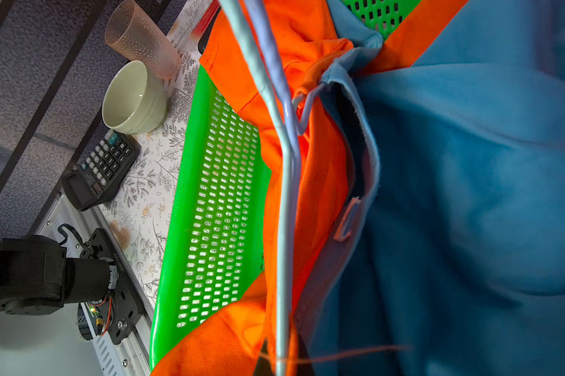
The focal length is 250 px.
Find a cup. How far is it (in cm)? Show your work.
Pixel: (136, 38)
Endpoints: (127, 58), (158, 27)
Apparent span = √((158 − 127)² + (58 − 27)²) = 44 px
Physical span ≈ 7.0 cm
Depth = focal length × physical span / apparent span = 250 × 7.0 / 44 = 39.8 cm
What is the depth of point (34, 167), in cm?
52.5
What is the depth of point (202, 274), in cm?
25.0
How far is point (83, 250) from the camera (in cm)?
45.5
